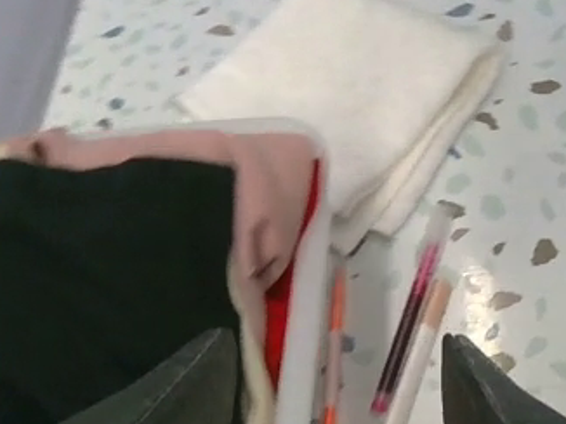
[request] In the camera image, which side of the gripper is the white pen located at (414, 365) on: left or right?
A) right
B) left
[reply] A
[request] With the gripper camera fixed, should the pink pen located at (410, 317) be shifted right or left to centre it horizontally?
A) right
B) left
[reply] B
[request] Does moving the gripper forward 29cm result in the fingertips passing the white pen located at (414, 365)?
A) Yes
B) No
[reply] A
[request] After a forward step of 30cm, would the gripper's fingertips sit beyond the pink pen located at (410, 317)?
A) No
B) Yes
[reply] B
